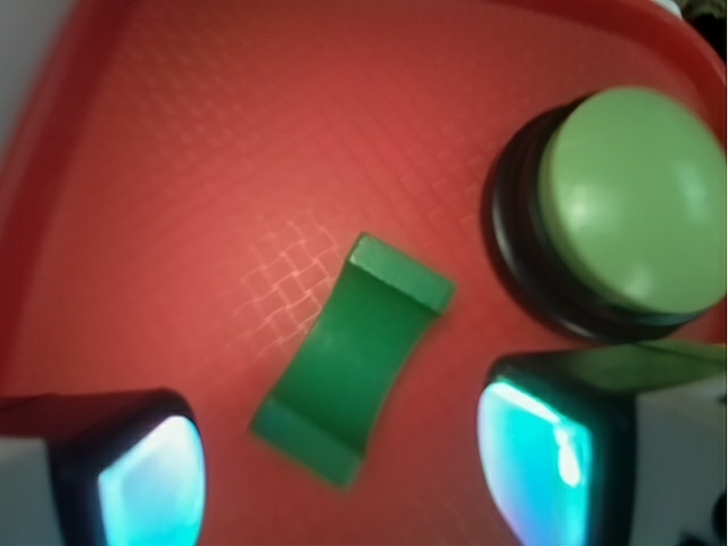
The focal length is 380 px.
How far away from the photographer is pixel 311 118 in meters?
0.143

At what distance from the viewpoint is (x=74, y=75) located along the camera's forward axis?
5.34 inches

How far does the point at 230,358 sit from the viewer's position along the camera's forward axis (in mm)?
129

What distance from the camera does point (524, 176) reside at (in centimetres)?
11.6

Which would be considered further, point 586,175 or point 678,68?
point 678,68

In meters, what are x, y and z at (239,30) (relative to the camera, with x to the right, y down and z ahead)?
(-0.044, -0.103, 0.150)

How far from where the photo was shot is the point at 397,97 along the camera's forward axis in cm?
14.5

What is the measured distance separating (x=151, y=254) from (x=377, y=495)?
0.116 m

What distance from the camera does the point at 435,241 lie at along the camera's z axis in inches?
5.26

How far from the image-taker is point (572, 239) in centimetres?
10.0

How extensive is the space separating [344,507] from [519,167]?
0.410ft

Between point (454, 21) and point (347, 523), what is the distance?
0.196 metres

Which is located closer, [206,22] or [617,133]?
[617,133]

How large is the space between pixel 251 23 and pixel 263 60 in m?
0.020

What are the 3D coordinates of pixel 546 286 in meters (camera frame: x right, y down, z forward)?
(0.063, 0.002, 0.115)

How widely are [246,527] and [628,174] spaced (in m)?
0.161

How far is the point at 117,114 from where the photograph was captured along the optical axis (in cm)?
14.4

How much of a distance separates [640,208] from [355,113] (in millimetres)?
101

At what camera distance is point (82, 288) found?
0.444 ft

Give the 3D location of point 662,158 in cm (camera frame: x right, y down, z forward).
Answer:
(9.4, -3.5, 10.3)
